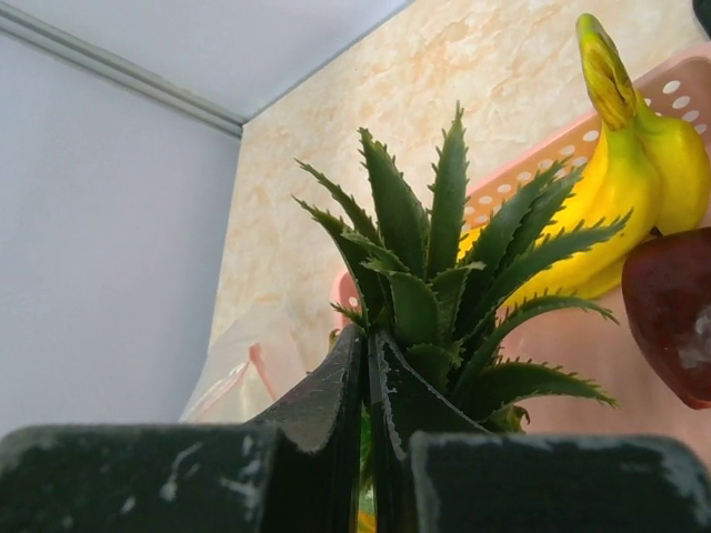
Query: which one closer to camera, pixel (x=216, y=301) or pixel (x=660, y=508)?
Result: pixel (x=660, y=508)
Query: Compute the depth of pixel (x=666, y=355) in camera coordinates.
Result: 22.6cm
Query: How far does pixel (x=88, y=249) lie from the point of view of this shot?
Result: 71.1cm
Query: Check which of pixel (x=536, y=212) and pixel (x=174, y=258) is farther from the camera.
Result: pixel (x=174, y=258)
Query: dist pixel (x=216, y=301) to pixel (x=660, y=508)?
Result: 76.9cm
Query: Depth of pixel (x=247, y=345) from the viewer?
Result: 64.6cm
